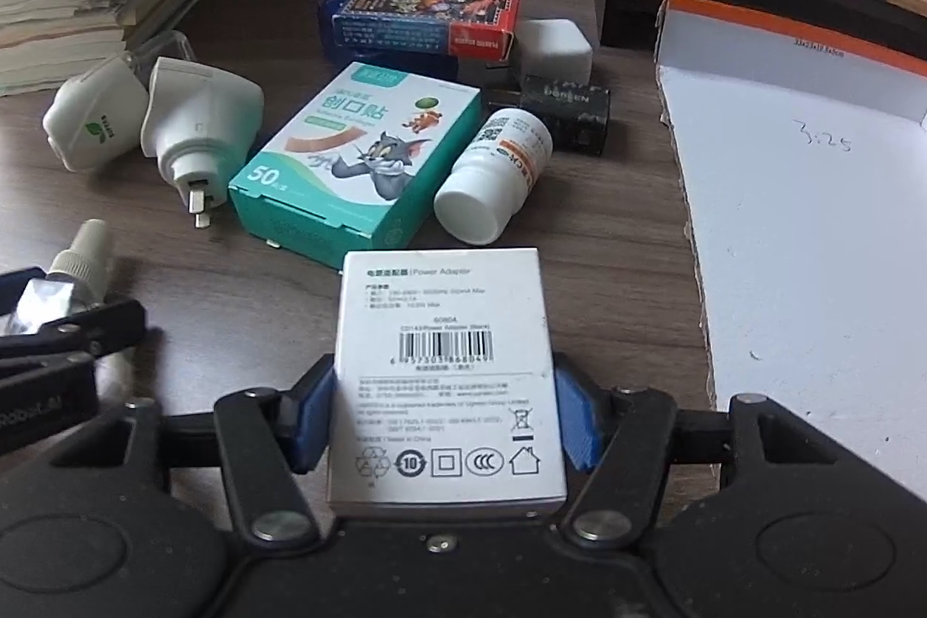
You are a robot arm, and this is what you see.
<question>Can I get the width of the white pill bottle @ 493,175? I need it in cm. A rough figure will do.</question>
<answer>roughly 3 centimetres</answer>
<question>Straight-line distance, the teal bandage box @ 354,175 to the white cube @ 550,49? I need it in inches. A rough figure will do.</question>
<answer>roughly 5 inches</answer>
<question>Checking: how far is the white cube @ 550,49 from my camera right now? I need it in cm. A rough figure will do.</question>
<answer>roughly 28 centimetres</answer>
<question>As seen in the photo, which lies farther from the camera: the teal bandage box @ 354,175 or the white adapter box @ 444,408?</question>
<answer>the teal bandage box</answer>
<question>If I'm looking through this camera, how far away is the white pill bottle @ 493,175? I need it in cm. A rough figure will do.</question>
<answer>roughly 21 centimetres</answer>
